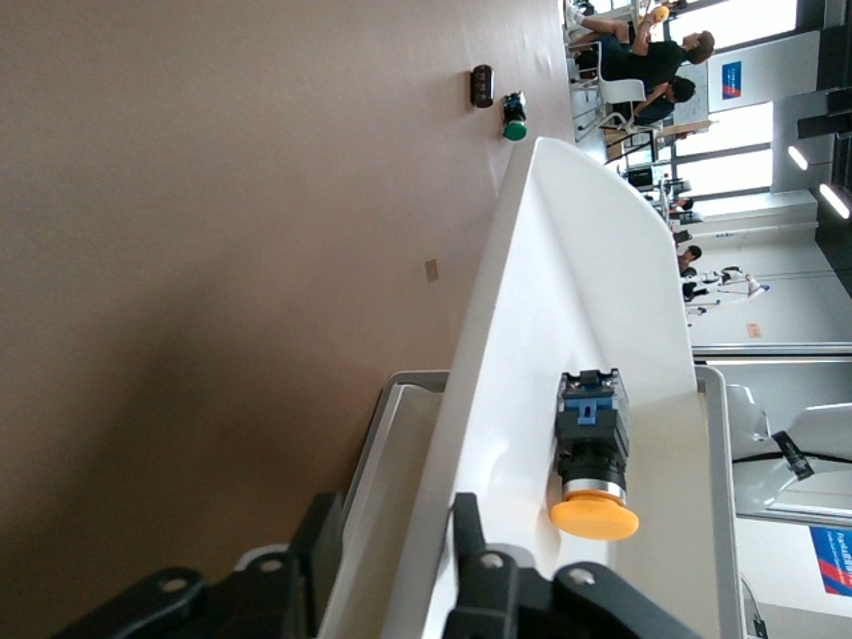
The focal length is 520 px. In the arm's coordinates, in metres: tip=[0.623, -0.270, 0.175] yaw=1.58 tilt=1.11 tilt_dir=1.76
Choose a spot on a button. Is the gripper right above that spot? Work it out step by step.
Button: pixel (593, 459)
Where the gripper would land: (76, 473)
Offset right in the picture ≈ 0.135 m
Offset up in the picture ≈ -0.002 m
Picture right, in the arm's axes = (cos(yaw), sin(yaw)) = (cos(1.58), sin(1.58)) = (-0.009, 1.000)
Picture up, in the arm's axes = (-sin(yaw), cos(yaw)) = (-1.000, -0.009)
Move = offset right * picture right + offset up * picture up = 0.135 * (-0.009, 1.000) + (-0.002) * (-1.000, -0.009) = (0.001, 0.135) m
New position = tip + move = (0.623, -0.270) + (0.001, 0.135) = (0.624, -0.135) m
Length of the move = sqrt(0.001^2 + 0.135^2) = 0.135 m
Lined up (within 0.02 m)? 0.135 >= 0.02, so no
